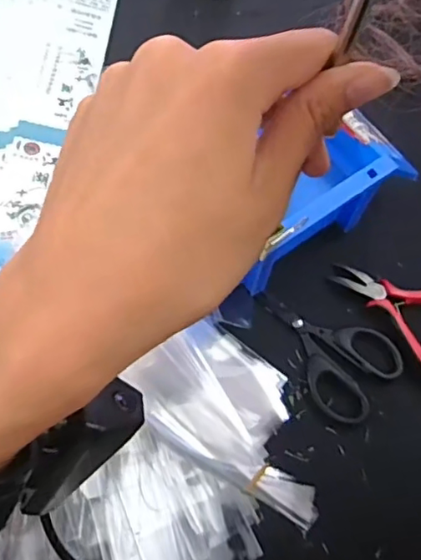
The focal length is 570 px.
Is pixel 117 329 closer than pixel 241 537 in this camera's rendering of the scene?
Yes

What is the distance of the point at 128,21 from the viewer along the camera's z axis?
1.714 ft

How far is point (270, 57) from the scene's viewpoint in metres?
0.176

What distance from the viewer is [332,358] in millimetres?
402

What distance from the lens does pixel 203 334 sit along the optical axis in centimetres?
40.0

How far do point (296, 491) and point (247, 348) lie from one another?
95mm

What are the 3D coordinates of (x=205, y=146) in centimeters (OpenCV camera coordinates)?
(-0.1, -4.1, 17.1)

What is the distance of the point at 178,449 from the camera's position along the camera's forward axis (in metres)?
0.374

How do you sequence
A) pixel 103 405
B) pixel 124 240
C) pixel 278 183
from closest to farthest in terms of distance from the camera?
pixel 124 240, pixel 278 183, pixel 103 405

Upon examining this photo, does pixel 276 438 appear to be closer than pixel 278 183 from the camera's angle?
No

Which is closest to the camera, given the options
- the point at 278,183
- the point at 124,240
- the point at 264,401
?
the point at 124,240

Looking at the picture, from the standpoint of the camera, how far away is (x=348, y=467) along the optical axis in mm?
380

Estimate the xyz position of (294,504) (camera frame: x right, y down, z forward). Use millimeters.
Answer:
(52, 140, 369)

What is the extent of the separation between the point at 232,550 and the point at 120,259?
0.256 metres

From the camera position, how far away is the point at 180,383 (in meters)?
0.385

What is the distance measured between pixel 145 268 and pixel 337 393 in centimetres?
25.6

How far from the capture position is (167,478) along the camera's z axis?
14.51 inches

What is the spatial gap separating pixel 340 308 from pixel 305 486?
0.123m

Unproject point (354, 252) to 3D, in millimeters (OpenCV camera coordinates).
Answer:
(110, -21, 436)

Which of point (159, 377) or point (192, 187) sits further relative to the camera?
point (159, 377)

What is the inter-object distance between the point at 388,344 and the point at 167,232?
0.905 feet

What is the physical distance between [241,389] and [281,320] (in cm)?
5.8

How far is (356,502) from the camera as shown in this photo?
37.4 cm
